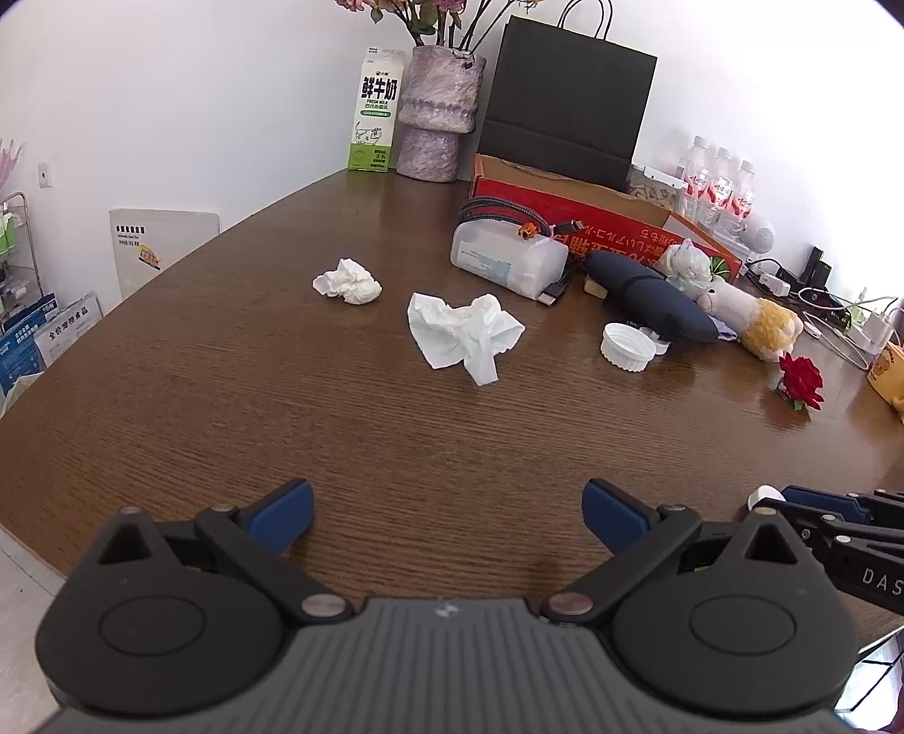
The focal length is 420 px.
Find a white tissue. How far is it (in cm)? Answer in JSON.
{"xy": [475, 332], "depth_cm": 22.6}
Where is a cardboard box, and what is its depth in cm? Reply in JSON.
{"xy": [620, 222], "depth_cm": 38.6}
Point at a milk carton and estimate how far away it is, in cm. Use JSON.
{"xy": [381, 70], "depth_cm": 55.8}
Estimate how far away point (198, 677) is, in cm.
3.7
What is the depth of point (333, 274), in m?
0.271
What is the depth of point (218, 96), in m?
0.662
